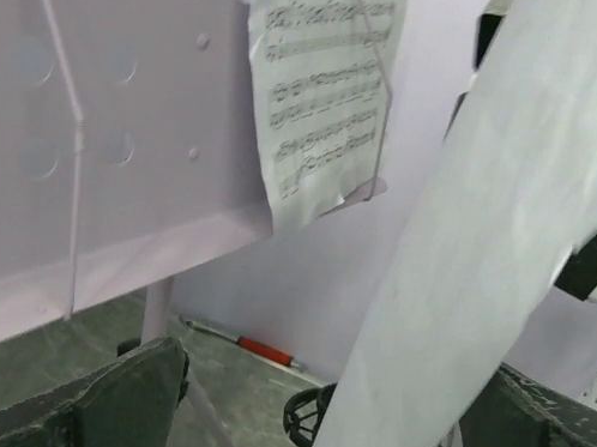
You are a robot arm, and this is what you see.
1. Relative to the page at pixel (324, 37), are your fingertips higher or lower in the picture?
lower
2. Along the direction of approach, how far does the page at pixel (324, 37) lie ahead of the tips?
~11 inches
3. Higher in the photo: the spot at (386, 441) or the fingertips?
the fingertips
